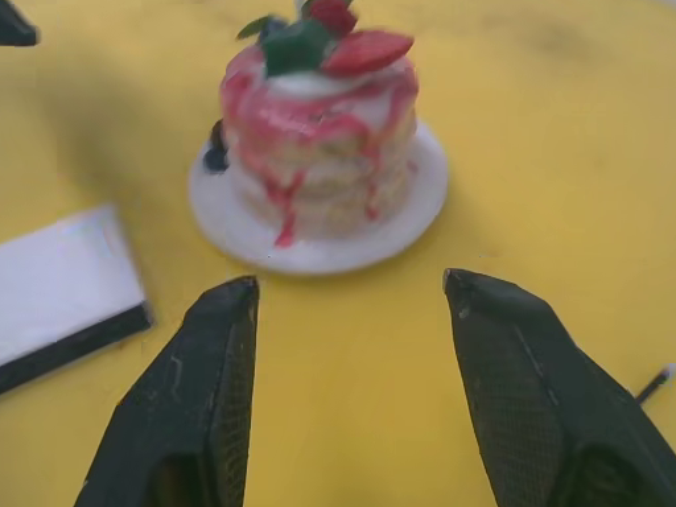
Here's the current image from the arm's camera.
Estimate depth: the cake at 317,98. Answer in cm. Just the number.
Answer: 18.4
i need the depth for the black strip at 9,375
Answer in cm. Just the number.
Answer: 19.6
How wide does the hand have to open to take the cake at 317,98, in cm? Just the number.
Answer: 7.7
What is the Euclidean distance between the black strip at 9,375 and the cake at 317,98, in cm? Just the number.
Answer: 15.8
